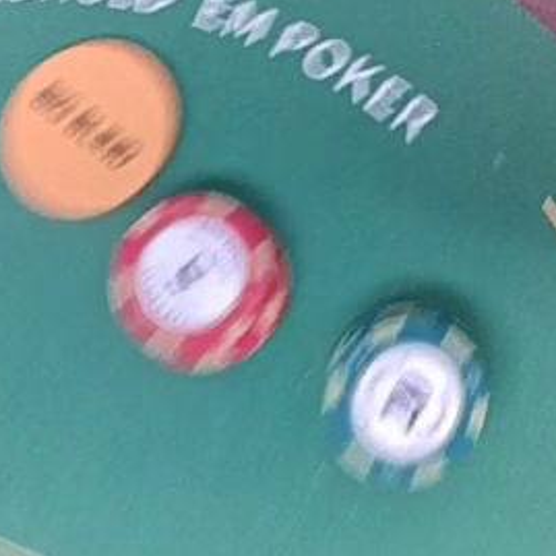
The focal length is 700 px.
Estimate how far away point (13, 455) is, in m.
0.19
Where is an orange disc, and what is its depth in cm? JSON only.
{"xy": [89, 122], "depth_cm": 18.6}
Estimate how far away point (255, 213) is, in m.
0.18
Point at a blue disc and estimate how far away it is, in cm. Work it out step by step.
Position in the image: (406, 402)
Opposite edges: (328, 380), (486, 411)
Apparent span = sqrt((486 - 328)^2 + (411 - 380)^2) = 161 px
True span ≈ 4.0 cm
Depth = focal length * true span / apparent span = 700 * 4.0 / 161 = 17.4 cm
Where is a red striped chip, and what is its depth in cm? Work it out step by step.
Position in the image: (199, 267)
Opposite edges: (139, 343), (260, 222)
Apparent span = sqrt((260 - 139)^2 + (343 - 222)^2) = 171 px
True span ≈ 4.4 cm
Depth = focal length * true span / apparent span = 700 * 4.4 / 171 = 18.0 cm
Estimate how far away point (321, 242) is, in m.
0.18
